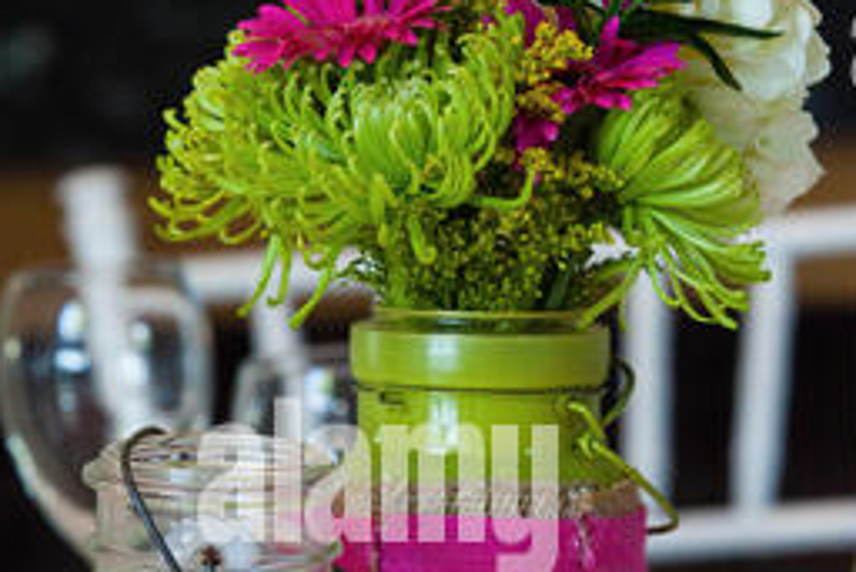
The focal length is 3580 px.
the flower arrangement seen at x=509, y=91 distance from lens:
1042 mm
